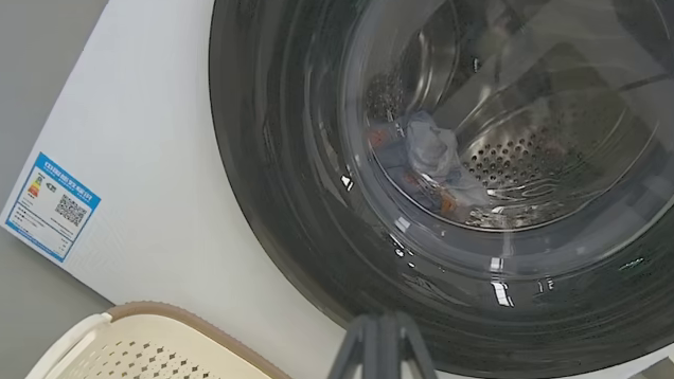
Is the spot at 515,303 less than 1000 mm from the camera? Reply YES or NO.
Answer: YES
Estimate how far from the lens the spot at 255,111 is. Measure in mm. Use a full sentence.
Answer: The depth of the spot at 255,111 is 392 mm.
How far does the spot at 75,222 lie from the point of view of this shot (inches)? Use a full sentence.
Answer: From where the picture was taken, the spot at 75,222 is about 19.6 in away.
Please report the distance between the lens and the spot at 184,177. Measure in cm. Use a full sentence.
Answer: Seen from the camera, the spot at 184,177 lies at a depth of 45.5 cm.
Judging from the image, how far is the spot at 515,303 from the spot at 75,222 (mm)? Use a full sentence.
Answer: A string stretched from the spot at 515,303 to the spot at 75,222 would measure 404 mm.
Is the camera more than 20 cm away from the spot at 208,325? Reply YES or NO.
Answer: YES
